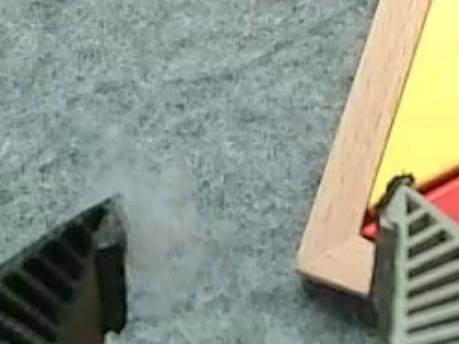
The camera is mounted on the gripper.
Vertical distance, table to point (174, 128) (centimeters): 0
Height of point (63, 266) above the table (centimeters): 6
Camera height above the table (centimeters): 16
